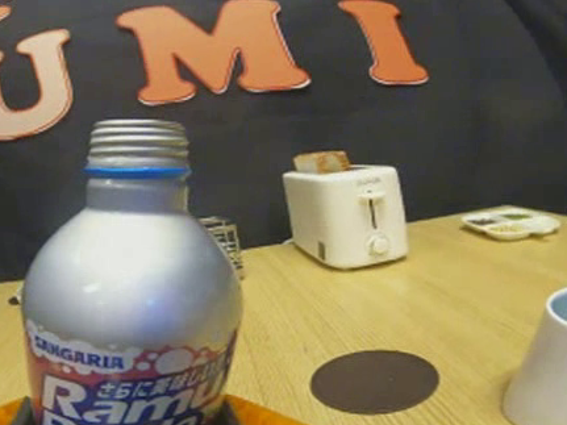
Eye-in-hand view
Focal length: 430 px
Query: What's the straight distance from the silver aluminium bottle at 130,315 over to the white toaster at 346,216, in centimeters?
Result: 54.4 centimeters.
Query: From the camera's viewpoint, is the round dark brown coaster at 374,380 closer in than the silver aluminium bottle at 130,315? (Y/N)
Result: N.
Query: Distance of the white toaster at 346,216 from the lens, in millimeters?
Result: 620 millimeters.
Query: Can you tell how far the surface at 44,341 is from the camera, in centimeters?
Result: 9.2 centimeters.
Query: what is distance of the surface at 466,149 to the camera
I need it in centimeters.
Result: 103.8 centimeters.
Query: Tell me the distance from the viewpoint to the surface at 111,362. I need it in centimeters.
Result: 9.1 centimeters.
